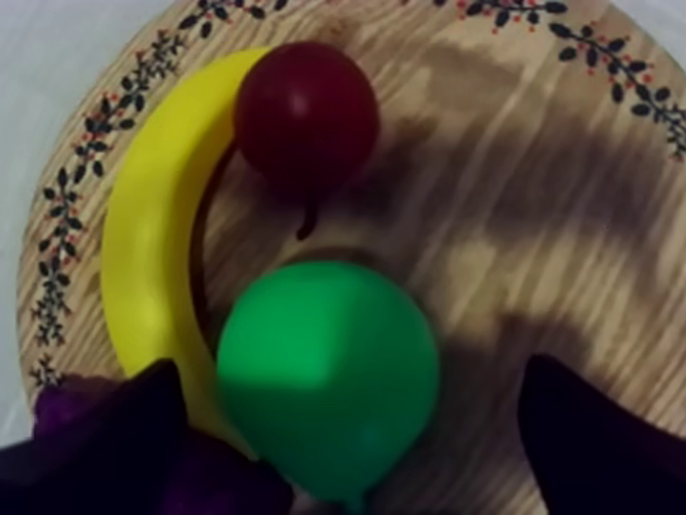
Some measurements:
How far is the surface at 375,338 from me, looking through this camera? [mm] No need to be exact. about 135 millimetres
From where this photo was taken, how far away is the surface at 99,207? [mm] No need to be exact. about 200 millimetres
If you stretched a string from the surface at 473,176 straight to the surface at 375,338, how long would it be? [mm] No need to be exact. about 77 millimetres
